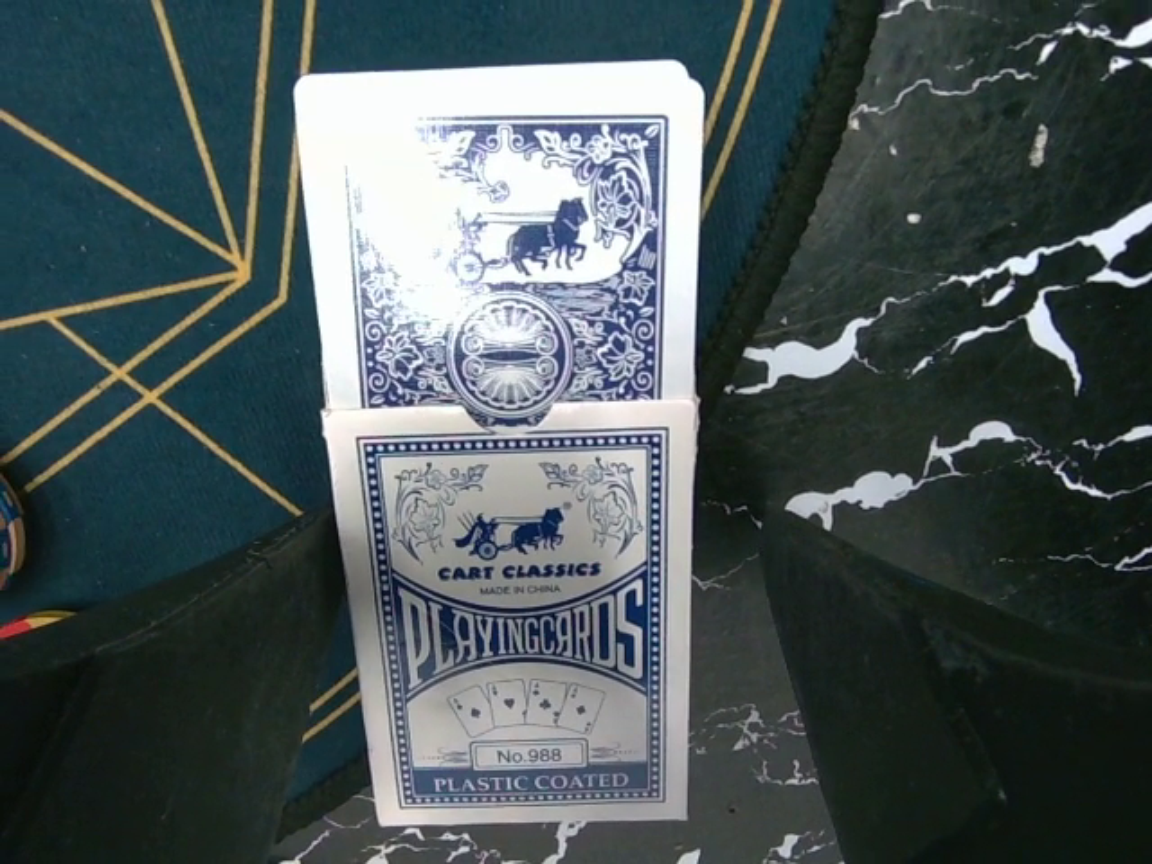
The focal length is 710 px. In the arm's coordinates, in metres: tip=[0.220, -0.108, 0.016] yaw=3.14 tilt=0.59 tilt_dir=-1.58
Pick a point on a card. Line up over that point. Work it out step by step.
Card: at (506, 215)
Spot straight below the gripper: (553, 523)
Error right in the image ≈ -0.007 m
Error up in the image ≈ 0.062 m
Image right, in the arm's axes = (cos(yaw), sin(yaw)) = (cos(3.14), sin(3.14)) = (-1.000, 0.002)
Image up, in the arm's axes = (-sin(yaw), cos(yaw)) = (-0.002, -1.000)
Move = error right · image right + error up · image up = -0.007 · (-1.000, 0.002) + 0.062 · (-0.002, -1.000) = (0.007, -0.062) m
Goal = tip + move = (0.220, -0.108) + (0.007, -0.062) = (0.227, -0.170) m
Length of the move = √(0.007² + (-0.062)²) = 0.062 m
Lined up before moving (within 0.02 m)? 0.062 ≥ 0.02, so no
